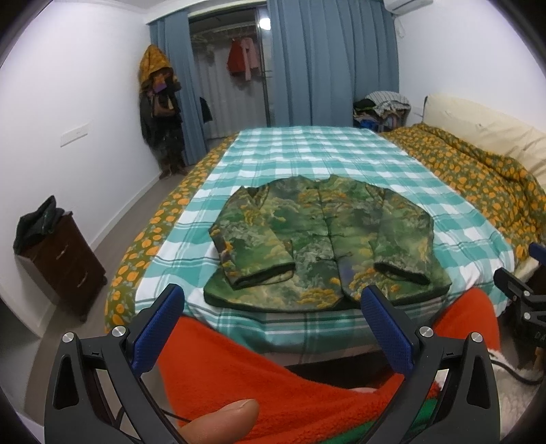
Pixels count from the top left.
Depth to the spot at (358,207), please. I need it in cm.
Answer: 64.6
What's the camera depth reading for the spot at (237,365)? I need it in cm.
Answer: 27.5
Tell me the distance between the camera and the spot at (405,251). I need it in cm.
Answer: 42.9
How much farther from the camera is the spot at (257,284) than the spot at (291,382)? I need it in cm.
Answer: 17.6
